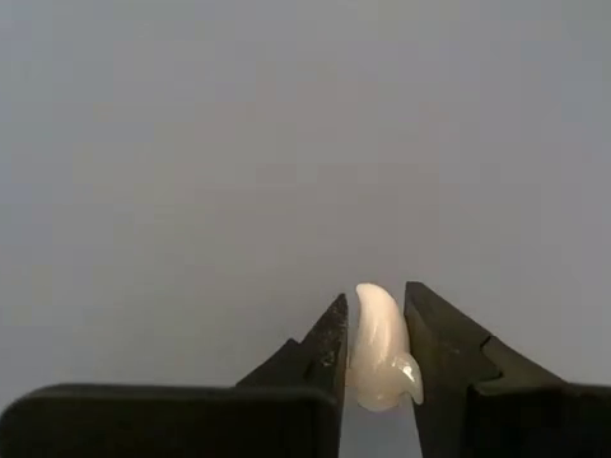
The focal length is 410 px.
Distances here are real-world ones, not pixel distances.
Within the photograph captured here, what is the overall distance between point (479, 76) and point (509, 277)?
0.093 meters

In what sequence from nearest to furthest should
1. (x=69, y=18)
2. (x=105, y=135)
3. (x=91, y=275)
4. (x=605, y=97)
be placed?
(x=91, y=275), (x=105, y=135), (x=69, y=18), (x=605, y=97)

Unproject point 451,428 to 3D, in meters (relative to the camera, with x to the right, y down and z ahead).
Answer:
(0.023, 0.031, 0.063)

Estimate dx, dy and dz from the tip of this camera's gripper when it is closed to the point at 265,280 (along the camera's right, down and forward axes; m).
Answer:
(-0.026, -0.004, 0.018)

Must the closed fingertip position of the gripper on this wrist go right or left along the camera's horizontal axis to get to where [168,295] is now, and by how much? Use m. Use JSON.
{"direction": "left", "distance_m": 0.054}

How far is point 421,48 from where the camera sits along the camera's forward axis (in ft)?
0.595

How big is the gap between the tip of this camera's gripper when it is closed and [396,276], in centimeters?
2.9

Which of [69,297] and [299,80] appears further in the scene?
[299,80]

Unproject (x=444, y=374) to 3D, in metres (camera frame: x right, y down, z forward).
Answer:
(0.023, 0.024, 0.065)

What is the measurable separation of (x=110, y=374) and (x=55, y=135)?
0.082 meters

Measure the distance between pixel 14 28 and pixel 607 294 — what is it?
0.237 metres

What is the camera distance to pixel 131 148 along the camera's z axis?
0.141 meters

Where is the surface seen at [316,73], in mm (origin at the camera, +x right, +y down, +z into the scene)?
(4, -63, 167)

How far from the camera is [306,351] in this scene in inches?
2.68

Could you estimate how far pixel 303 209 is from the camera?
0.140 meters

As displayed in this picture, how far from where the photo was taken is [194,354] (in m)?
0.116

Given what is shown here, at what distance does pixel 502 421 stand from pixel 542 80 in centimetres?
18.2

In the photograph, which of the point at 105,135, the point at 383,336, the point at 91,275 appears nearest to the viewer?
the point at 383,336

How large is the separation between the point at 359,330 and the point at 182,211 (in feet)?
0.225

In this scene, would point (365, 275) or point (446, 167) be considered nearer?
point (365, 275)

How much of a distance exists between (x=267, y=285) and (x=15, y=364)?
0.069m

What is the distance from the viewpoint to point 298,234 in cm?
13.5

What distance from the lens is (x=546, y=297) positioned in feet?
0.447

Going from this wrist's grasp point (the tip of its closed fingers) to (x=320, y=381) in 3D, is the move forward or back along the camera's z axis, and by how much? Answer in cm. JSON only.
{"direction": "back", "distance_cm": 5.1}

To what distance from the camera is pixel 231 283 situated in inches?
4.94

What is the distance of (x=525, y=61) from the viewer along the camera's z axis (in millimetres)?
187

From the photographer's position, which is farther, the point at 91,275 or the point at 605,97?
the point at 605,97
